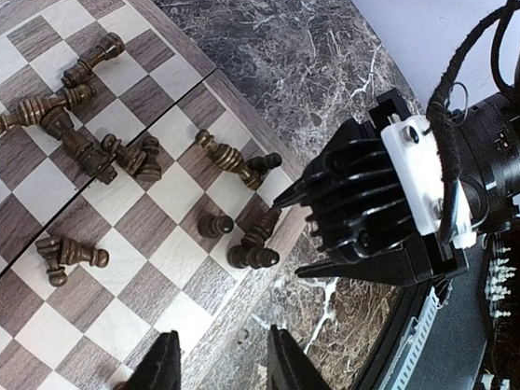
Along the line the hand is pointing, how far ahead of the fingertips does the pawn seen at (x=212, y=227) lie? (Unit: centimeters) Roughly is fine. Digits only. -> 10
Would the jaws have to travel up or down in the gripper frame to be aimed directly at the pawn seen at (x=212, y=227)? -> down
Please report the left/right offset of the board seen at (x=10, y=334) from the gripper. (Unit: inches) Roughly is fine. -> left 5
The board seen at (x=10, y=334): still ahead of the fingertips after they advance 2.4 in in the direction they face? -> No.
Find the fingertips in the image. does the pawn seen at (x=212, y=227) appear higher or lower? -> Higher.
